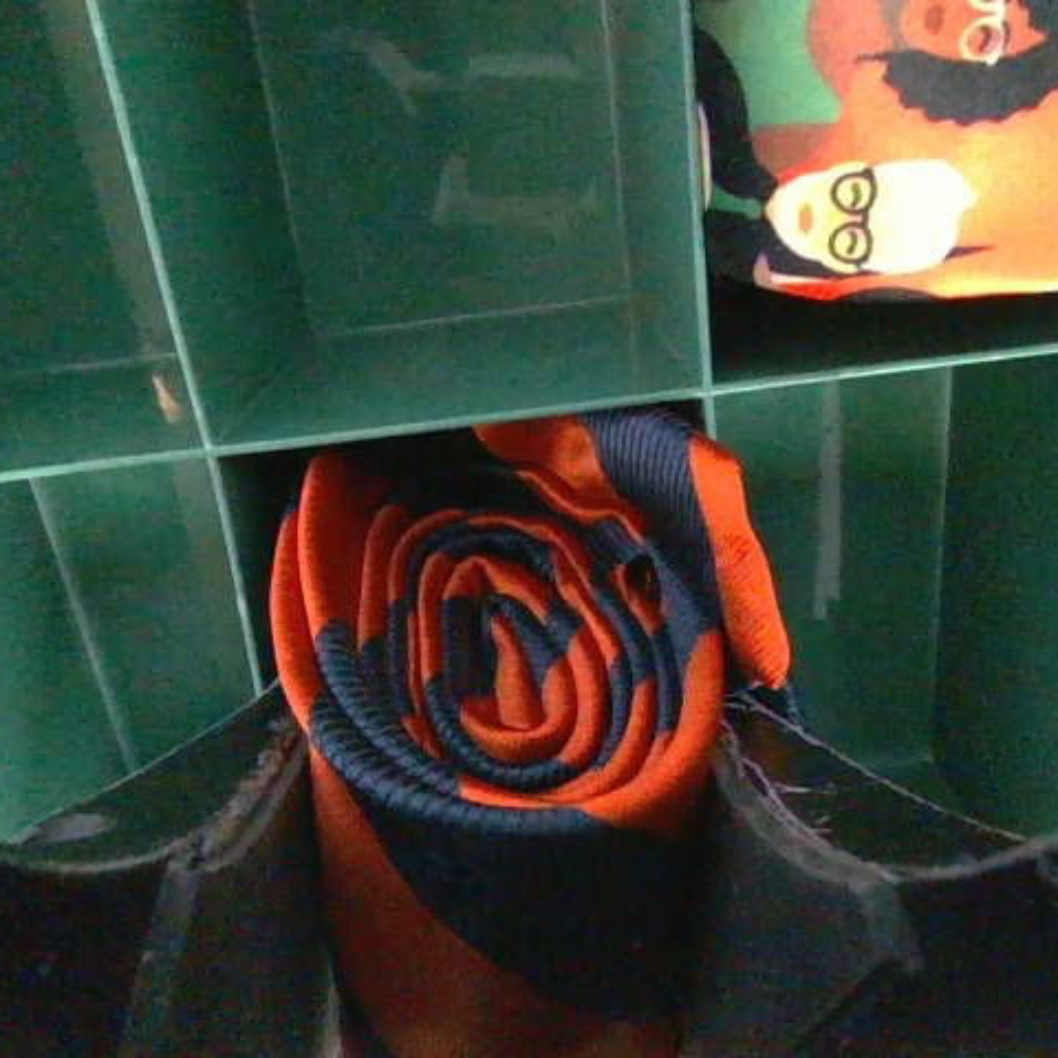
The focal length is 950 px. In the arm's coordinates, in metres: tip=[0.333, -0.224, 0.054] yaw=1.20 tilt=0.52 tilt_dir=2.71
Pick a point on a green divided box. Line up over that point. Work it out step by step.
Green divided box: at (25, 270)
Where the gripper would land: (513, 643)
Gap right in the image ≈ -0.085 m
Gap up in the image ≈ 0.054 m
Image right, in the arm's axes = (cos(yaw), sin(yaw)) = (cos(1.20), sin(1.20)) = (0.362, 0.932)
Image up, in the arm's axes = (-sin(yaw), cos(yaw)) = (-0.932, 0.362)
Move = gap right × image right + gap up × image up = -0.085 × (0.362, 0.932) + 0.054 × (-0.932, 0.362) = (-0.081, -0.060) m
Target = tip + move = (0.333, -0.224) + (-0.081, -0.060) = (0.252, -0.284) m
Length of the move = √((-0.081)² + (-0.060)²) = 0.101 m
Already lined up (within 0.02 m)? 0.101 ≥ 0.02, so no
